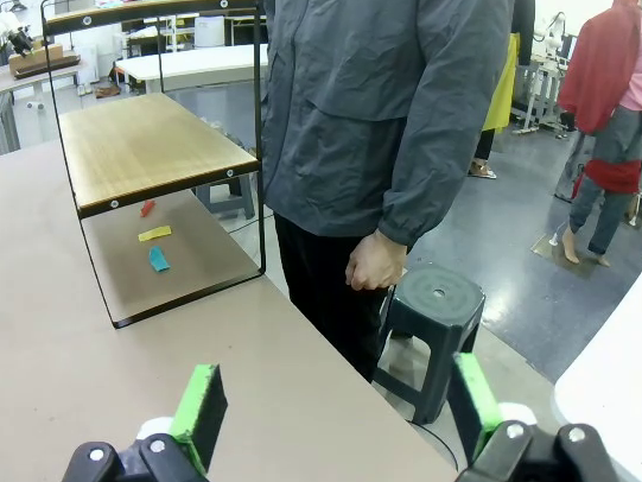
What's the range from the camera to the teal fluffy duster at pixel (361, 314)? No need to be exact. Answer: I can't answer that: there isn't a teal fluffy duster in the photo.
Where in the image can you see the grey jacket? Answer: (388, 94)
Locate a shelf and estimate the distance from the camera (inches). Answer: (152, 147), 19 inches
